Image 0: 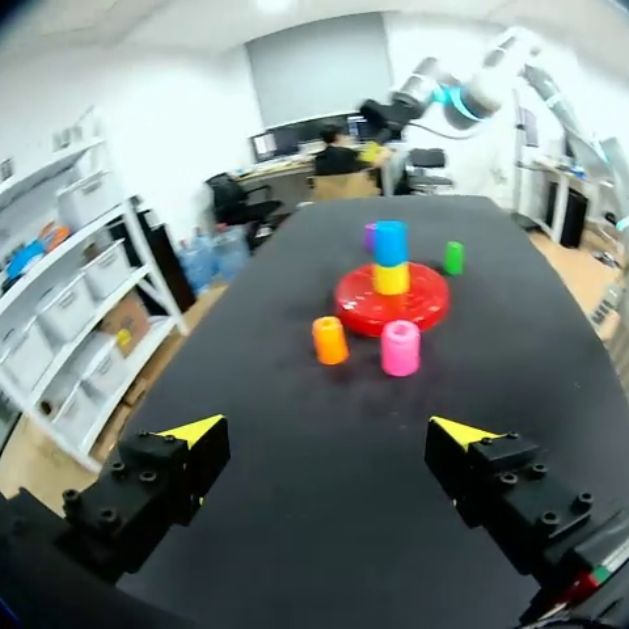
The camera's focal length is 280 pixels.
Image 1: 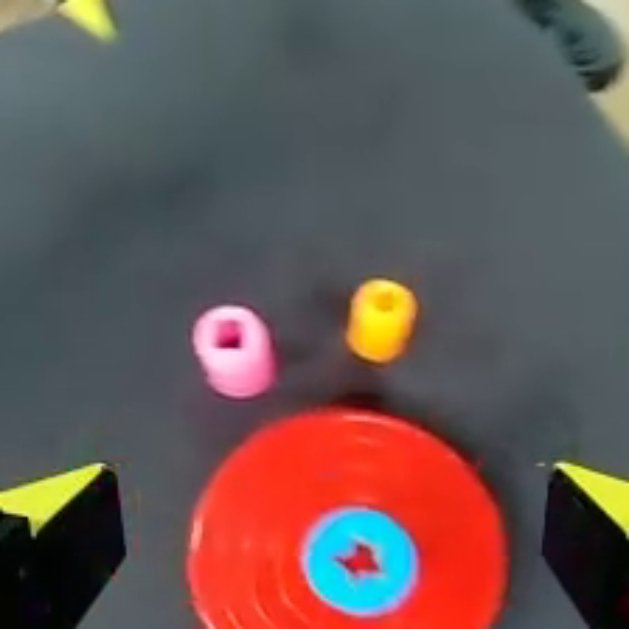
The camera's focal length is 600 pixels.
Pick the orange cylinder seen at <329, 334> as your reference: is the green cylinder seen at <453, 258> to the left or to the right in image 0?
right
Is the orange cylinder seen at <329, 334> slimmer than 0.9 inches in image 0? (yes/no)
no
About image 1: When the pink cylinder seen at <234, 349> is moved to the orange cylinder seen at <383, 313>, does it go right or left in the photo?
right
